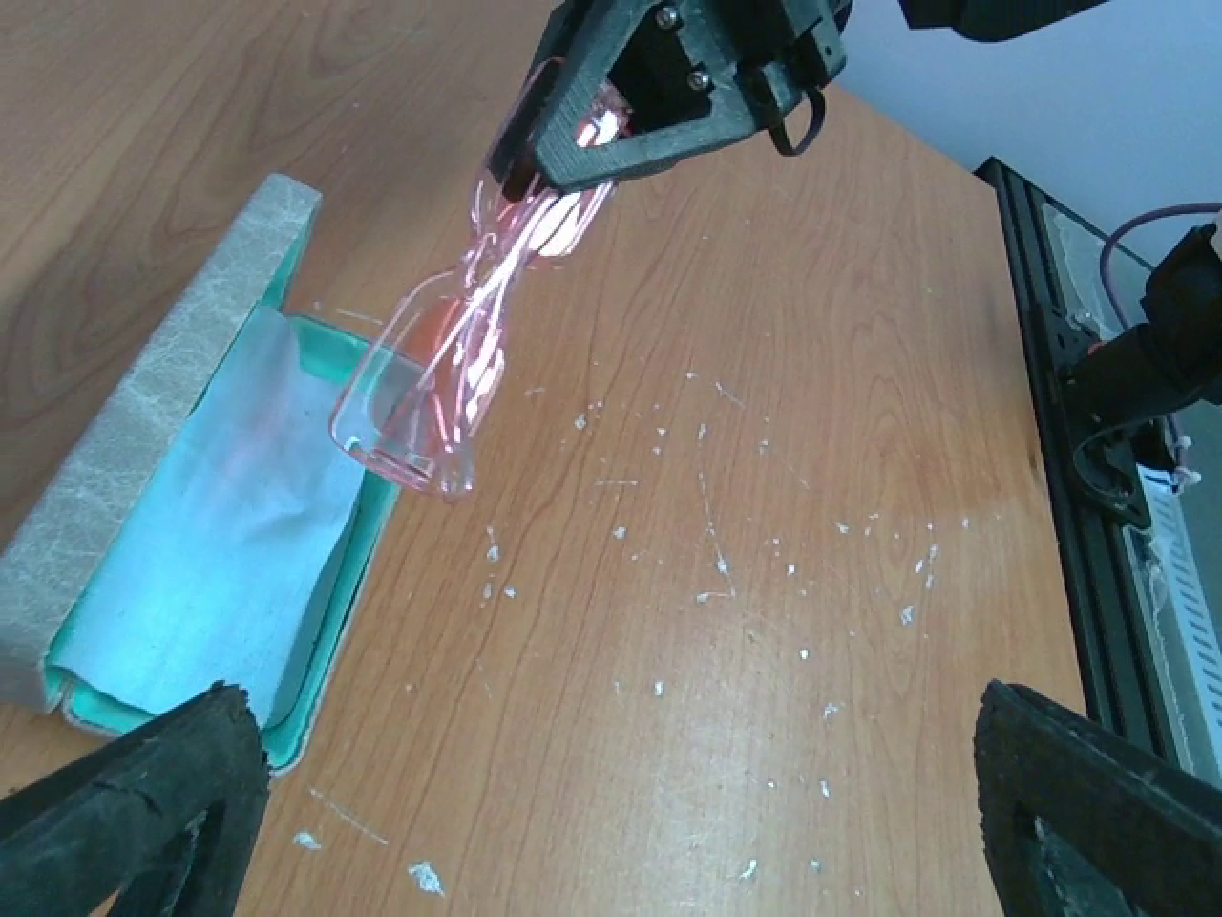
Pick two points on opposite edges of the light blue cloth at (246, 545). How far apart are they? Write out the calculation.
Real size ≈ 13.1 cm
Edge pixels: (151, 713), (335, 390)
Size in the image = √((335 - 151)² + (713 - 390)²) = 372 px
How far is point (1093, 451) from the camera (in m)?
0.518
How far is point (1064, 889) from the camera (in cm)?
7.9
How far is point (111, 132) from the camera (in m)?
0.313
